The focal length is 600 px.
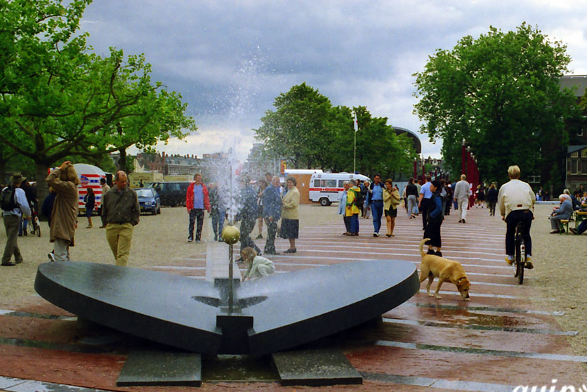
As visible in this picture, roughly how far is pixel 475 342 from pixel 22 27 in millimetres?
22358

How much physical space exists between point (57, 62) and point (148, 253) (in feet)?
43.8

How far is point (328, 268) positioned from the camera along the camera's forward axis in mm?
8803

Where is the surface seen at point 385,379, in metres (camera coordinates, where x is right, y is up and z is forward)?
(0.81, -1.60, 5.27)

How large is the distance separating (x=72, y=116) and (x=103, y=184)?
13.1m

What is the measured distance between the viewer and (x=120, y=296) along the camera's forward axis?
253 inches

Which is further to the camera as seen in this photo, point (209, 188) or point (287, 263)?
point (209, 188)

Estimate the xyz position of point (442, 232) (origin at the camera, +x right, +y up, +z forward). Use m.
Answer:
(5.31, -1.29, 21.53)

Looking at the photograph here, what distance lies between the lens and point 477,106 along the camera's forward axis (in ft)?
184

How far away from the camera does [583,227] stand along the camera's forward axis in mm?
21656

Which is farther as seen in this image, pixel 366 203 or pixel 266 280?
pixel 366 203

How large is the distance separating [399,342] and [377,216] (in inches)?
517

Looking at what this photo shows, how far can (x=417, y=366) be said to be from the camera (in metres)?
5.62

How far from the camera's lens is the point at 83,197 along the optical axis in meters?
33.1

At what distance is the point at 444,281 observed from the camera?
8.75m

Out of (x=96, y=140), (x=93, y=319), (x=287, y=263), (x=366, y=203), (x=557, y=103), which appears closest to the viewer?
(x=93, y=319)

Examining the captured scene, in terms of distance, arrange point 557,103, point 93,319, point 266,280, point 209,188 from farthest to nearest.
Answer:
point 557,103, point 209,188, point 266,280, point 93,319

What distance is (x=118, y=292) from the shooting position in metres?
6.62

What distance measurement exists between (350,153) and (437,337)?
6836cm

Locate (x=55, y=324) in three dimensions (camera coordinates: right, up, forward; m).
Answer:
(-2.85, -1.54, 7.25)

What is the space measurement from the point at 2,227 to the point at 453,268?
2114 centimetres

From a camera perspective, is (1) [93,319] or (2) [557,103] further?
(2) [557,103]

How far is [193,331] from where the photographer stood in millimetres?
5710
